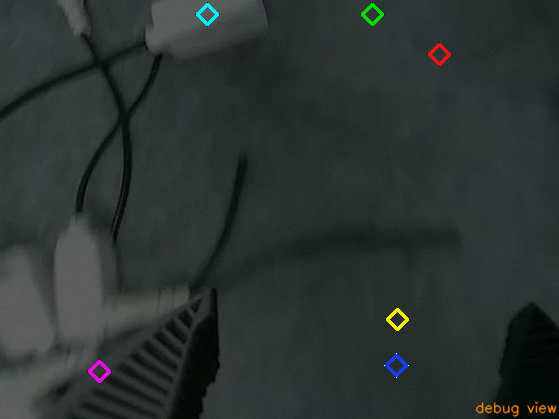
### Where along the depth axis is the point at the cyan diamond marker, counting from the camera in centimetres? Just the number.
22

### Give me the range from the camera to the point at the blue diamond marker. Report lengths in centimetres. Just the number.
24

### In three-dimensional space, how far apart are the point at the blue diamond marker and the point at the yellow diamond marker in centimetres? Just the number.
2

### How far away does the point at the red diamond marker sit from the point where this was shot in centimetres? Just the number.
24

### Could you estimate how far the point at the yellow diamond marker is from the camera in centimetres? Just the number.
24

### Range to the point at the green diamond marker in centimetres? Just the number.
25

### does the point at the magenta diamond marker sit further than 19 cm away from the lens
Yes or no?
no

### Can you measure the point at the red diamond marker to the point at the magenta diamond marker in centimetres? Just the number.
21

